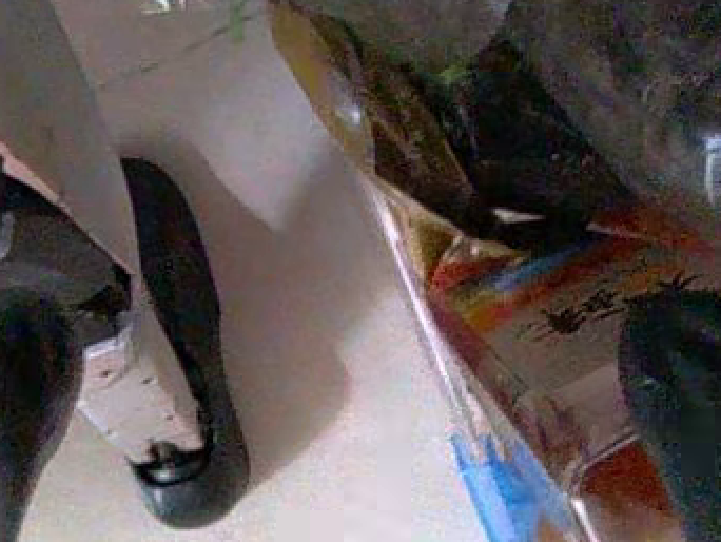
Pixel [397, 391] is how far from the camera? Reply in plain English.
Approximately 0.556 m.

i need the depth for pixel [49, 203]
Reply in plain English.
That's 0.228 m.

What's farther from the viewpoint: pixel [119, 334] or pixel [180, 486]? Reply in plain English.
Farther: pixel [180, 486]

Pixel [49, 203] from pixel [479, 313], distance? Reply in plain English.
Approximately 0.120 m.

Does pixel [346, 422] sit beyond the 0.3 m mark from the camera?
Yes.

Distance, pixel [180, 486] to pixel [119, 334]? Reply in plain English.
Around 0.195 m, point to point.

